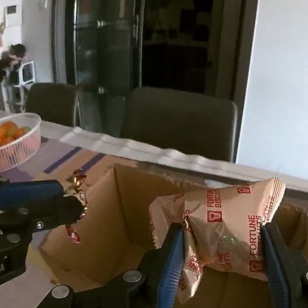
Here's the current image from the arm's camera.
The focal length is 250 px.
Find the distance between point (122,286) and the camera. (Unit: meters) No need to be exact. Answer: 0.07
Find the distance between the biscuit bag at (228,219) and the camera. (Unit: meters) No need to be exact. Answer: 0.10
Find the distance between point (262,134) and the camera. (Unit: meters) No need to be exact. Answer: 1.23
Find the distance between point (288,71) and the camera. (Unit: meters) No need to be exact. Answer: 1.02
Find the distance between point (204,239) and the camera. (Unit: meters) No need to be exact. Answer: 0.11
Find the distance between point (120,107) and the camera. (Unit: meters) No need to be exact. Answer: 1.83
